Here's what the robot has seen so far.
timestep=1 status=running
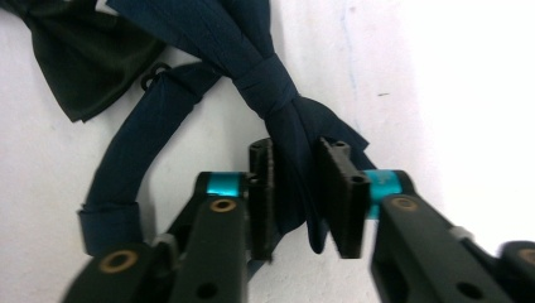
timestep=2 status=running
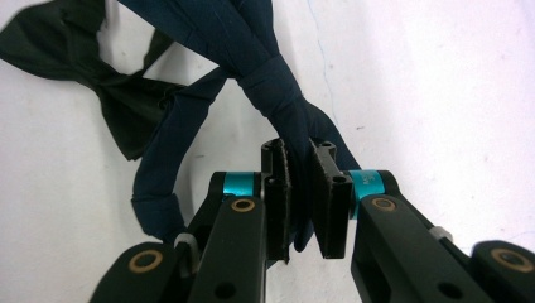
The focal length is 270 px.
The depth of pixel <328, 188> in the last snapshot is 8 cm.
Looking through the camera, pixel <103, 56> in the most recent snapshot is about 15 cm away.
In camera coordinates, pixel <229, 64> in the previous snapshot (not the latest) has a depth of 8 cm.
